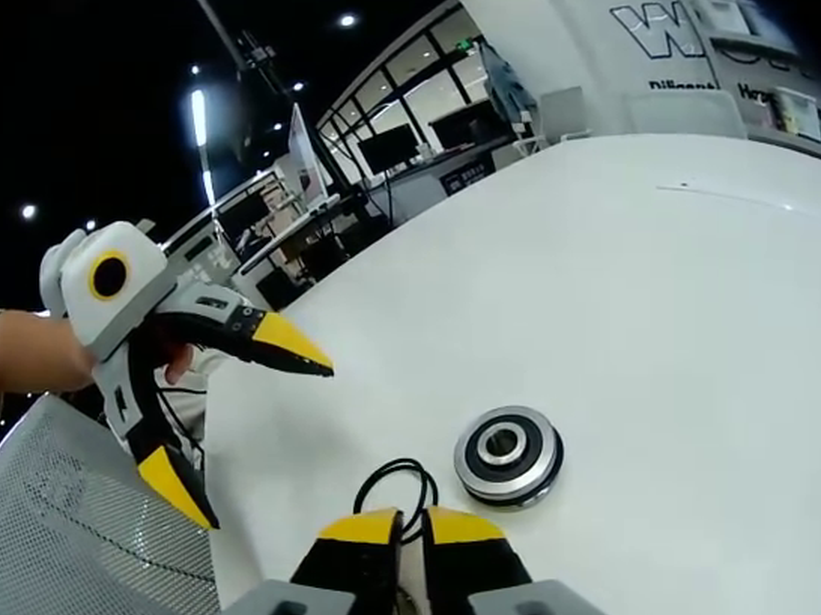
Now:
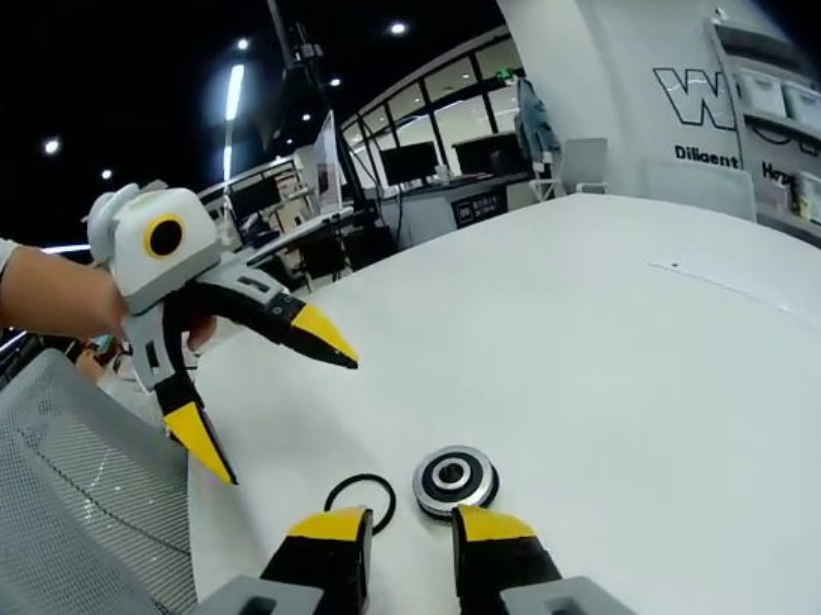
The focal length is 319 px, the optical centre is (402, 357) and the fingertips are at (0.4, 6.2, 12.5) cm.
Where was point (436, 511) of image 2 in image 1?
[486, 495]
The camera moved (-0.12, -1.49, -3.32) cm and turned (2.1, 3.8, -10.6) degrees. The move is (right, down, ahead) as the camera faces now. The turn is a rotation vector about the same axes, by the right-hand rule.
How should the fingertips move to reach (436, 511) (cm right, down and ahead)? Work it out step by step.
Match in image 1: (486, 495)
Lens distortion: small
With the camera's turn undone = (486, 495) rotated by (-2.1, -3.8, 10.6) degrees = (437, 519)
Shift in y = 519 - 511 = 8 px, too small to triangulate
Estimated depth ≈ 14.0 cm
Right of the camera ≈ 1.6 cm
Down from the camera ≈ 7.4 cm
Offset = (right, down, depth) - fingertips = (1.6, 7.4, 14.0) - (0.4, 6.2, 12.5) = (1.2, 1.2, 1.5) cm
Between the fingers? maybe
